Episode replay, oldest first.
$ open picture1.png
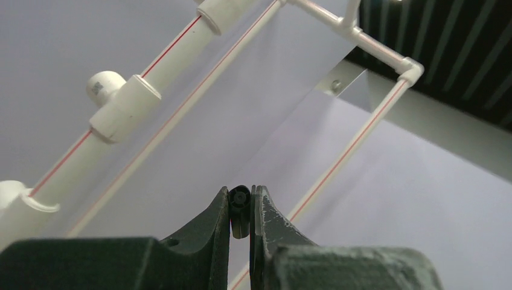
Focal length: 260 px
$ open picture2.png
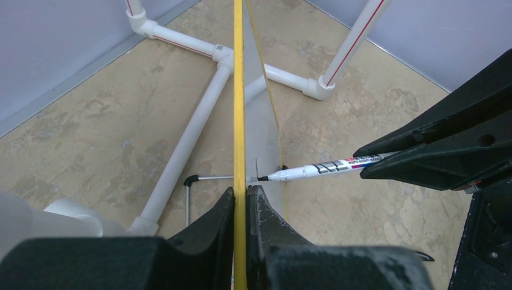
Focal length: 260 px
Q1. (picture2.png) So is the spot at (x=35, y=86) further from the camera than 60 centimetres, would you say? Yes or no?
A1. no

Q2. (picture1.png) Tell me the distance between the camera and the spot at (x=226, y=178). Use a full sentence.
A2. The estimated depth of the spot at (x=226, y=178) from the camera is 99.7 centimetres.

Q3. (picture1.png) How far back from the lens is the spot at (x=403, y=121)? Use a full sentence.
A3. The camera's distance to the spot at (x=403, y=121) comes out to 275.0 centimetres.

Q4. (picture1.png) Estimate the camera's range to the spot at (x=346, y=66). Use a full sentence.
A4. The z-distance from the camera to the spot at (x=346, y=66) is 308.3 centimetres.

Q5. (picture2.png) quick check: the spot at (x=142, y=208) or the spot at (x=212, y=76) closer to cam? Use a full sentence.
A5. When the spot at (x=142, y=208) and the spot at (x=212, y=76) are compared by distance to the camera, the closer is the spot at (x=142, y=208).

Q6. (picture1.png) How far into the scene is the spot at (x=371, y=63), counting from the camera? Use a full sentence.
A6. As far as I can tell, the spot at (x=371, y=63) is 297.8 centimetres from the camera.

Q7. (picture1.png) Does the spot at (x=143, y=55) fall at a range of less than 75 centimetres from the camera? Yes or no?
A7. yes

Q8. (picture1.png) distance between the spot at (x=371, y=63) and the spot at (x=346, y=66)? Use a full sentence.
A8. Between the spot at (x=371, y=63) and the spot at (x=346, y=66), the distance is 28.0 centimetres.

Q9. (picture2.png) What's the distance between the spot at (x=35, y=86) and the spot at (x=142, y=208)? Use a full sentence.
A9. The segment joining the spot at (x=35, y=86) and the spot at (x=142, y=208) has a length of 27.7 centimetres.

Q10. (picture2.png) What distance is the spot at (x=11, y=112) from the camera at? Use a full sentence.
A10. The depth of the spot at (x=11, y=112) is 40.8 centimetres.

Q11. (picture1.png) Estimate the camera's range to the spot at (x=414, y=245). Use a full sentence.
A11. The distance between the lens and the spot at (x=414, y=245) is 71.4 centimetres.

